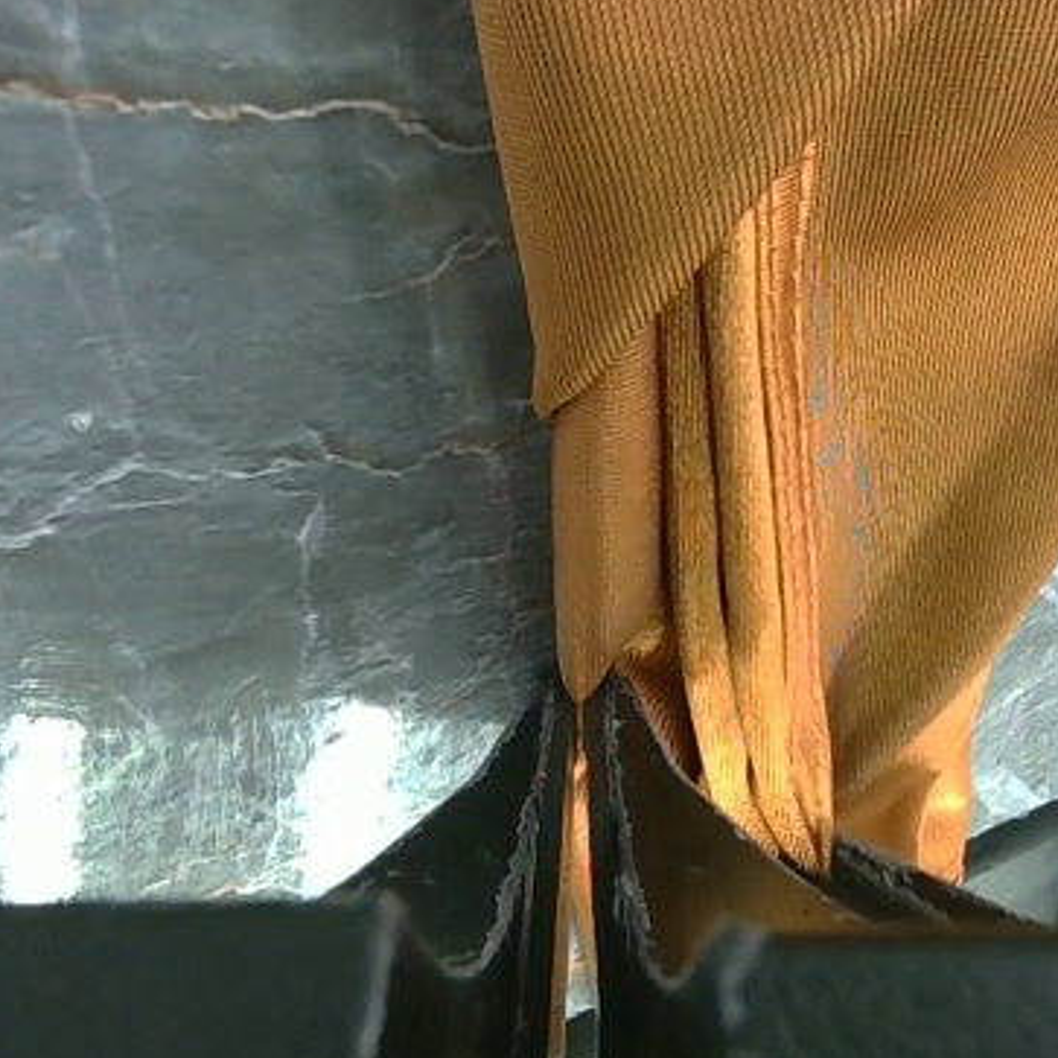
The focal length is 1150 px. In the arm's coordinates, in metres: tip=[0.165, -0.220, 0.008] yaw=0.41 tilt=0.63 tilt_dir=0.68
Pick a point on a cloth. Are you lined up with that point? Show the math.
Cloth: at (896, 153)
Going straight down, the gripper lands at: (561, 689)
Gap right in the picture ≈ 0.037 m
Gap up in the picture ≈ 0.067 m
Picture right, in the arm's axes = (cos(yaw), sin(yaw)) = (cos(0.41), sin(0.41)) = (0.917, 0.399)
Picture up, in the arm's axes = (-sin(yaw), cos(yaw)) = (-0.399, 0.917)
Move = gap right · picture right + gap up · picture up = 0.037 · (0.917, 0.399) + 0.067 · (-0.399, 0.917) = (0.007, 0.076) m
Goal = tip + move = (0.165, -0.220) + (0.007, 0.076) = (0.172, -0.144) m
Distance to move = √(0.007² + 0.076²) = 0.076 m
Lined up (within 0.02 m)? 0.076 ≥ 0.02, so no
